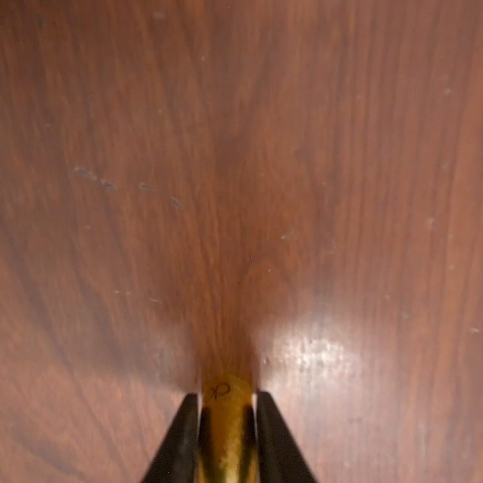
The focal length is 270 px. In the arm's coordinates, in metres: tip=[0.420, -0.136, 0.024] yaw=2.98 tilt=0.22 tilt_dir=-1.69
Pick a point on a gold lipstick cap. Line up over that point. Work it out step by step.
Gold lipstick cap: pixel (228, 418)
Where the gripper would land: (229, 402)
Offset right in the image ≈ 0.000 m
Offset up in the image ≈ 0.006 m (measured parallel to the ground, though from here the point appears below the landing spot)
Image right, in the arm's axes = (cos(yaw), sin(yaw)) = (cos(2.98), sin(2.98)) = (-0.987, 0.161)
Image up, in the arm's axes = (-sin(yaw), cos(yaw)) = (-0.161, -0.987)
Move = offset right * image right + offset up * image up = 0.000 * (-0.987, 0.161) + 0.006 * (-0.161, -0.987) = (-0.001, -0.006) m
Target = tip + move = (0.420, -0.136) + (-0.001, -0.006) = (0.419, -0.142) m
Length of the move = sqrt((-0.001)^2 + (-0.006)^2) = 0.006 m
Lined up before moving (within 0.02 m)? 0.006 < 0.02, so yes
